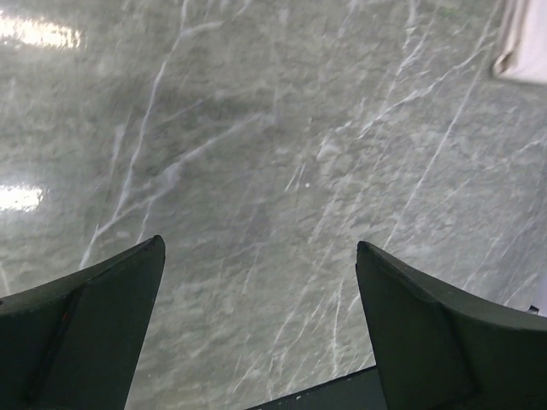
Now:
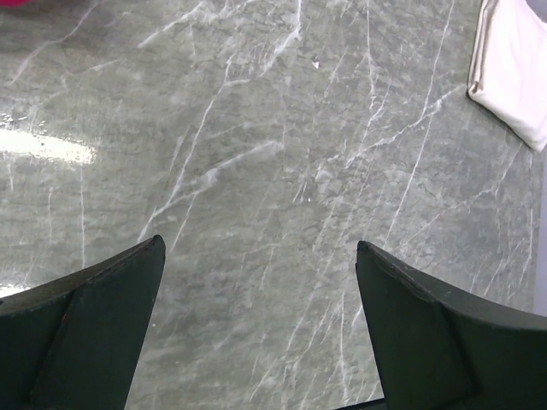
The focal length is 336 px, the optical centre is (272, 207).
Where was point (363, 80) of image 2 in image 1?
[400, 3]
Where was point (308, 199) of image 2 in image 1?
[306, 184]
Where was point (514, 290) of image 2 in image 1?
[535, 247]
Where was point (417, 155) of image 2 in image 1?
[458, 107]
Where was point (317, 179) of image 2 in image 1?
[320, 158]
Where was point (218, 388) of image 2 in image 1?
[198, 388]
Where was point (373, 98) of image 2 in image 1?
[410, 31]
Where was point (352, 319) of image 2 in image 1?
[349, 304]
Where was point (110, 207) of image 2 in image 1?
[33, 233]
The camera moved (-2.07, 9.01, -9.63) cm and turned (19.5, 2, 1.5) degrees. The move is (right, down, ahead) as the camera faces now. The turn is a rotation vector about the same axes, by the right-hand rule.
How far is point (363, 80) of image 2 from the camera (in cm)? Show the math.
Match in image 1: (400, 3)
Lens distortion: small
With the camera's turn undone = (400, 3) rotated by (-19.5, -2, -1.5) degrees = (368, 136)
Disparity in y = 136 - 80 = 56 px
Pixels from centre = 136 - 207 = -71 px
Depth = (focal length * move down - pixels from centre * move ahead) / disparity = (336 * 9.01 - (-71) * (-9.63)) / 56 = (3027.36 - 683.73) / 56 = 2343.63 / 56 = 41.9 cm
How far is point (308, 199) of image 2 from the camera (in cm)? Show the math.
Match in image 1: (306, 184)
Lens distortion: small
With the camera's turn undone = (306, 184) rotated by (-19.5, -2, -1.5) degrees = (296, 300)
Disparity in y = 300 - 199 = 101 px
Pixels from centre = 300 - 207 = 93 px
Depth = (focal length * move down - pixels from centre * move ahead) / disparity = (336 * 9.01 - 93 * (-9.63)) / 101 = (3027.36 - (-895.59)) / 101 = 3922.95 / 101 = 38.8 cm
